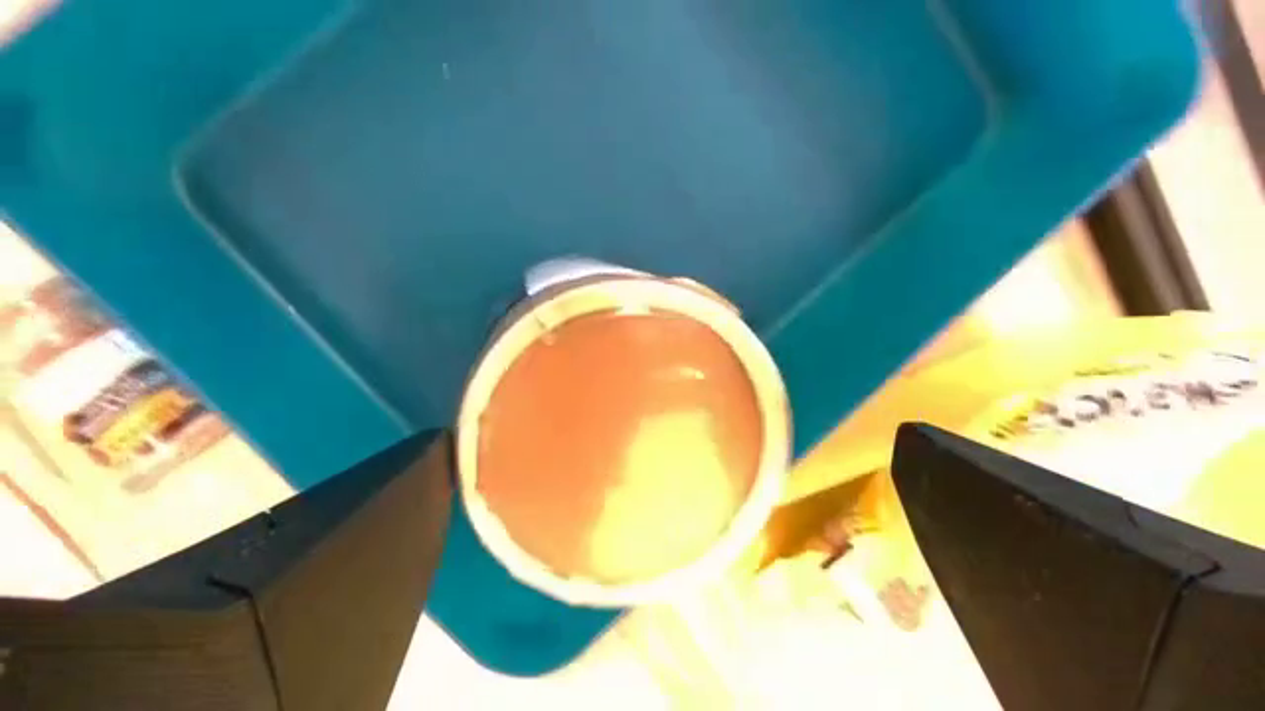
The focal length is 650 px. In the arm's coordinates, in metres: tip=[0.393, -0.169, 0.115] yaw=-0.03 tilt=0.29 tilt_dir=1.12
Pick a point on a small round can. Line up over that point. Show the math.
Small round can: pixel (623, 465)
Where the gripper would land: (692, 459)
Gap right in the image: about -0.012 m
Gap up in the image: about 0.000 m
Image right, in the arm's axes = (cos(yaw), sin(yaw)) = (cos(-0.03), sin(-0.03)) = (1.000, -0.030)
Image up, in the arm's axes = (-sin(yaw), cos(yaw)) = (0.030, 1.000)
Move = gap right * image right + gap up * image up = -0.012 * (1.000, -0.030) + 0.000 * (0.030, 1.000) = (-0.012, 0.000) m
New position = tip + move = (0.393, -0.169) + (-0.012, 0.000) = (0.381, -0.169) m
Distance to move = sqrt((-0.012)^2 + 0.000^2) = 0.012 m
Lined up before the move (within 0.02 m)? 0.012 < 0.02, so yes
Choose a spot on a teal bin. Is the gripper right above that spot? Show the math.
Teal bin: pixel (591, 178)
Where the gripper would land: (692, 459)
Gap right in the image: about -0.010 m
Gap up in the image: about 0.066 m
Image right, in the arm's axes = (cos(yaw), sin(yaw)) = (cos(-0.03), sin(-0.03)) = (1.000, -0.030)
Image up, in the arm's axes = (-sin(yaw), cos(yaw)) = (0.030, 1.000)
Move = gap right * image right + gap up * image up = -0.010 * (1.000, -0.030) + 0.066 * (0.030, 1.000) = (-0.008, 0.066) m
New position = tip + move = (0.393, -0.169) + (-0.008, 0.066) = (0.385, -0.103) m
Distance to move = sqrt((-0.008)^2 + 0.066^2) = 0.066 m
Lined up (within 0.02 m)? 0.066 >= 0.02, so no
